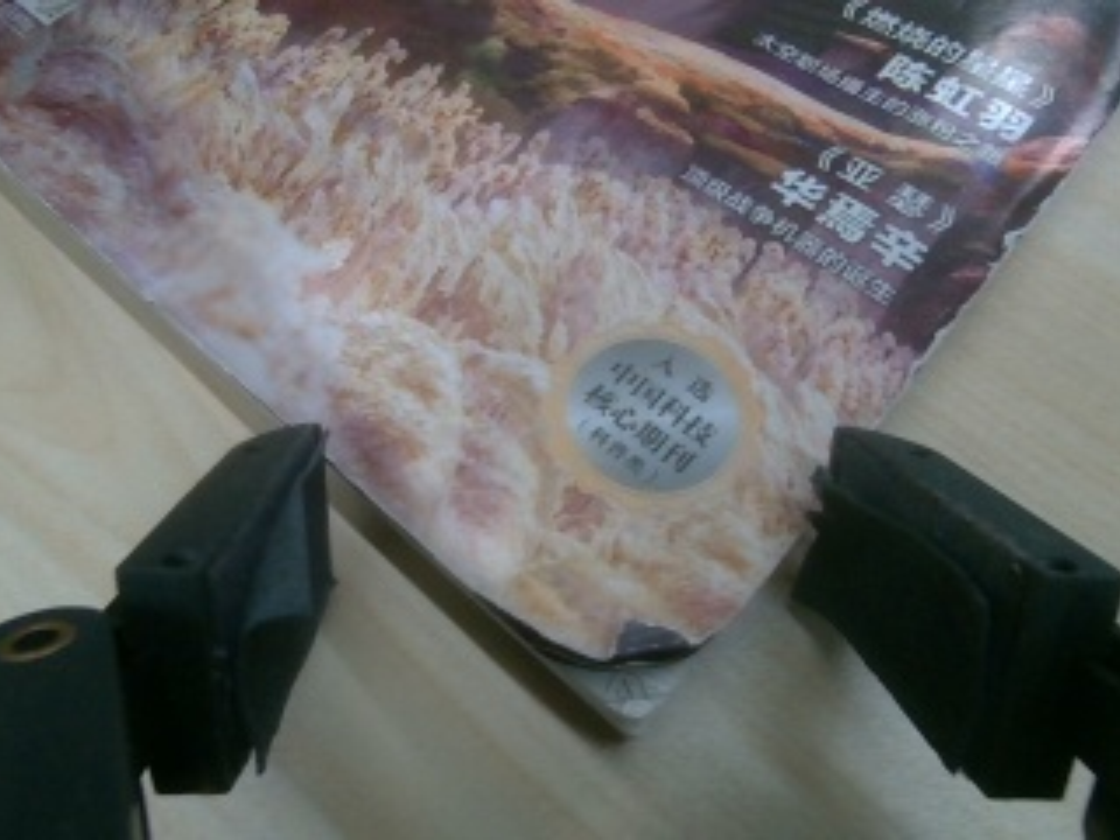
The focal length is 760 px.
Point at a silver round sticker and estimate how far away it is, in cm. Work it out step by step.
Pixel: (656, 418)
Edge pixels: (568, 416), (740, 416)
Apparent size = 740 - 568 = 172 px
Real size: about 2.7 cm
Distance = focal length * real size / apparent size = 760 * 2.7 / 172 = 11.9 cm
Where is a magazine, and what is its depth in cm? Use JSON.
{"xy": [586, 474], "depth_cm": 11.6}
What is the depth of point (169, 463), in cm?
14.8
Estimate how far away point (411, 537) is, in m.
0.133
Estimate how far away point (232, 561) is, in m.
0.071
